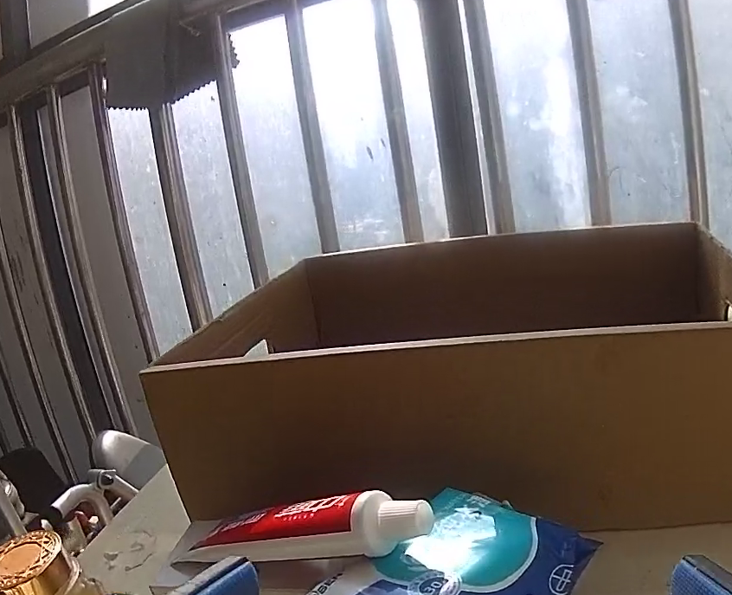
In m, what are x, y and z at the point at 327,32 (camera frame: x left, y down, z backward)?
(0.064, -0.377, -0.858)

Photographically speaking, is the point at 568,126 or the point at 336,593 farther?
the point at 568,126

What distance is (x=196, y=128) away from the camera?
3.140 ft

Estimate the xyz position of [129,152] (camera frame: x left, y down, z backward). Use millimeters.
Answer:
(396, -249, -1004)

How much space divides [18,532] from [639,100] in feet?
2.959

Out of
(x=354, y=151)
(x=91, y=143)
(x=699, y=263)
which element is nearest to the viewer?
(x=699, y=263)

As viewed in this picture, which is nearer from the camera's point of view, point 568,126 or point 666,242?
point 666,242

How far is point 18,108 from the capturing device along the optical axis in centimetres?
105.5

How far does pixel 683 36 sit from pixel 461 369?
62.8cm

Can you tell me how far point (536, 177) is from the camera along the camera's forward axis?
830 millimetres

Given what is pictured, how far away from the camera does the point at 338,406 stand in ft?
1.117

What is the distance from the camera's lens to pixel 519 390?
0.310m

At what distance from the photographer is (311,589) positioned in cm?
25.4

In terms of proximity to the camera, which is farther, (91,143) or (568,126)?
(91,143)

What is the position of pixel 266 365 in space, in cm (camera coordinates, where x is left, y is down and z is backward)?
(5.5, 3.5, -34.5)

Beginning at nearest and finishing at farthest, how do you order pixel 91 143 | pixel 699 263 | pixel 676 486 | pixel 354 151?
pixel 676 486 < pixel 699 263 < pixel 354 151 < pixel 91 143

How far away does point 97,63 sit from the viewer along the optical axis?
0.935 metres

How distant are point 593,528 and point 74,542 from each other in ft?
2.097

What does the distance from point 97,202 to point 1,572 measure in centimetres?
87.8

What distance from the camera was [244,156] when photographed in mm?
927

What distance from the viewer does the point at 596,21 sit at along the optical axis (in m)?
0.750

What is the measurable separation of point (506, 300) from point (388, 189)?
0.357 meters

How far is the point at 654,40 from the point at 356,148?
42.9 centimetres
